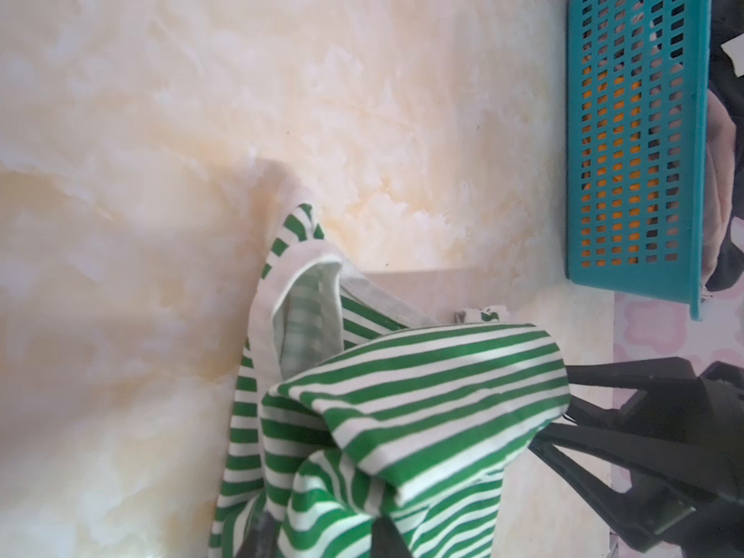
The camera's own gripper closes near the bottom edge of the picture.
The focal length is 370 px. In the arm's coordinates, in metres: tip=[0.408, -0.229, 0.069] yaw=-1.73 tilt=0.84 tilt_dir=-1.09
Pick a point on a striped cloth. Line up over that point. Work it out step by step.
Striped cloth: pixel (391, 428)
Spot straight below the gripper: (223, 473)
Gap right in the picture ≈ 0.030 m
Gap up in the picture ≈ 0.020 m
Picture right, in the arm's axes = (cos(yaw), sin(yaw)) = (cos(-1.73), sin(-1.73)) = (-0.159, -0.987)
Picture up, in the arm's axes = (-sin(yaw), cos(yaw)) = (0.987, -0.159)
Move = gap right × picture right + gap up × picture up = 0.030 × (-0.159, -0.987) + 0.020 × (0.987, -0.159) = (0.015, -0.033) m
Goal = tip + move = (0.408, -0.229) + (0.015, -0.033) = (0.423, -0.262) m
Distance to move = √(0.015² + (-0.033)²) = 0.036 m
Lined up to begin with (within 0.02 m)? 0.036 ≥ 0.02, so no
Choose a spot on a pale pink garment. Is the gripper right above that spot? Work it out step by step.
Pale pink garment: pixel (720, 139)
Spot straight below the gripper: (223, 473)
Gap right in the picture ≈ 0.357 m
Gap up in the picture ≈ 0.185 m
Picture right, in the arm's axes = (cos(yaw), sin(yaw)) = (cos(-1.73), sin(-1.73)) = (-0.159, -0.987)
Picture up, in the arm's axes = (-sin(yaw), cos(yaw)) = (0.987, -0.159)
Move = gap right × picture right + gap up × picture up = 0.357 × (-0.159, -0.987) + 0.185 × (0.987, -0.159) = (0.126, -0.382) m
Goal = tip + move = (0.408, -0.229) + (0.126, -0.382) = (0.534, -0.611) m
Distance to move = √(0.126² + (-0.382)²) = 0.402 m
Lined up (within 0.02 m)? 0.402 ≥ 0.02, so no
